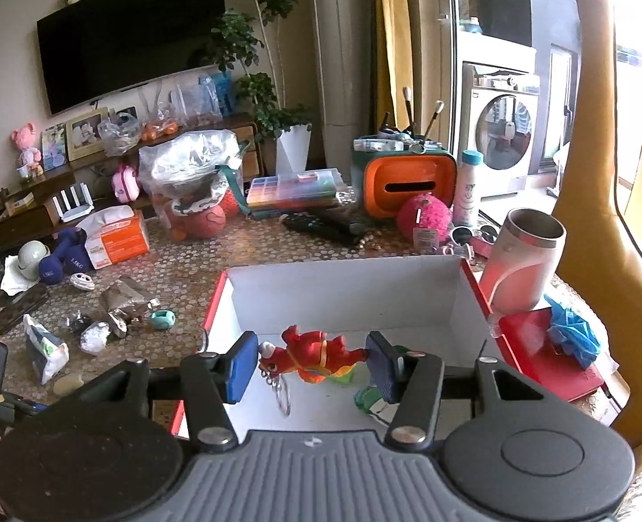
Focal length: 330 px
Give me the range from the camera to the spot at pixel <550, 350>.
From where the picture was taken, the spot at pixel <550, 350> is about 32.1 centimetres away.
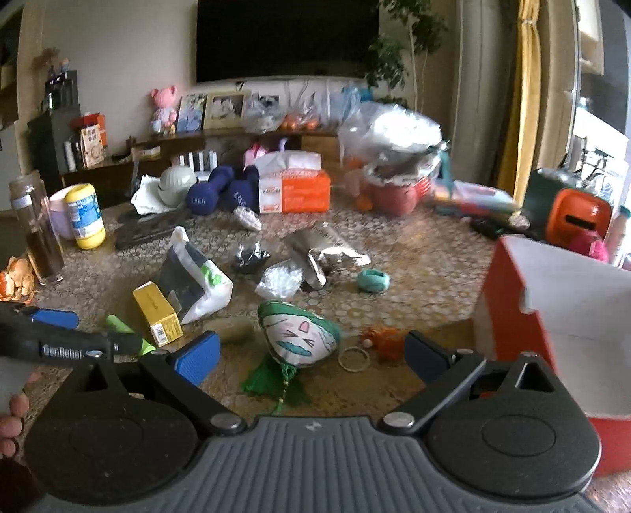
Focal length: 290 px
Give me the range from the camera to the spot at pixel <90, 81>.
From where the picture was taken, the spot at pixel <90, 81> is about 157.1 centimetres away.
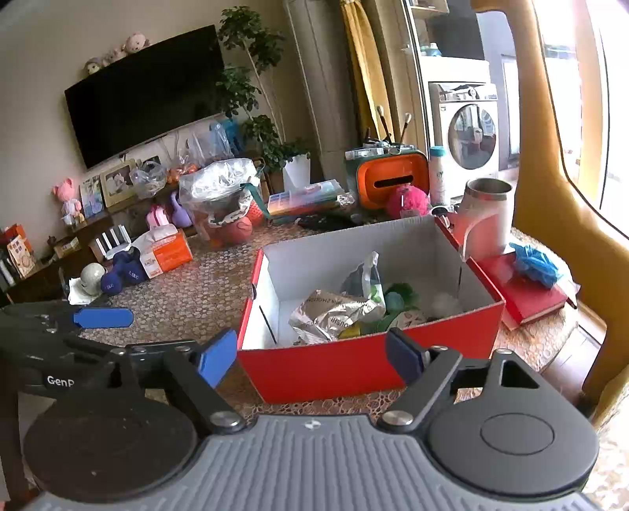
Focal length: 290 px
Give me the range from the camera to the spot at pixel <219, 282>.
From where the picture was taken, the spot at pixel <219, 282> is about 58.9 centimetres away.
